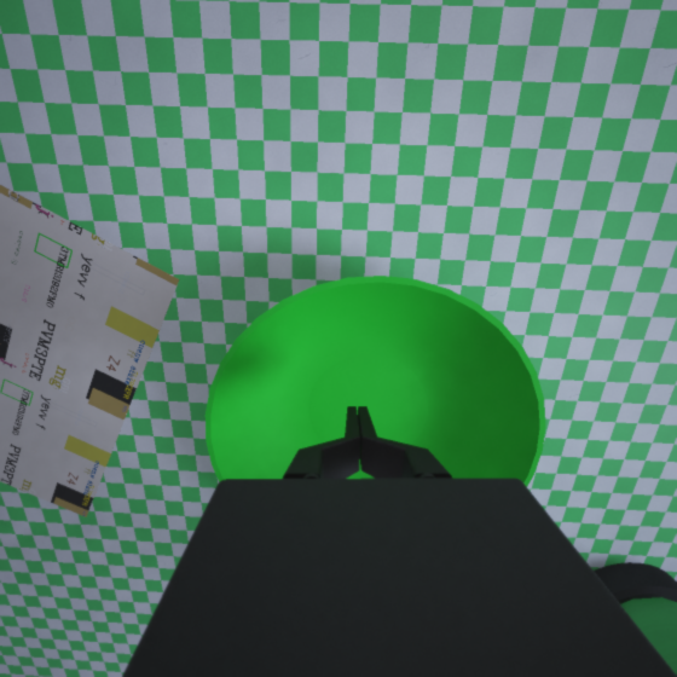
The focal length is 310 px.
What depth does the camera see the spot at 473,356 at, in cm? approx. 17.0 cm
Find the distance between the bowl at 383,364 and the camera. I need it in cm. approx. 19.0 cm
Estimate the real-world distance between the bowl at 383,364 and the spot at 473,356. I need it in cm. approx. 5.1 cm
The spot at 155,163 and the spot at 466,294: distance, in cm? approx. 18.6 cm
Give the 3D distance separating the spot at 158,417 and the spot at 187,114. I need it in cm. approx. 18.4 cm
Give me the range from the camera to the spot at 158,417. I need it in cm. approx. 21.1 cm
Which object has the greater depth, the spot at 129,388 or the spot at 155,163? the spot at 129,388
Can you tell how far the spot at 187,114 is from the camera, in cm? approx. 15.7 cm
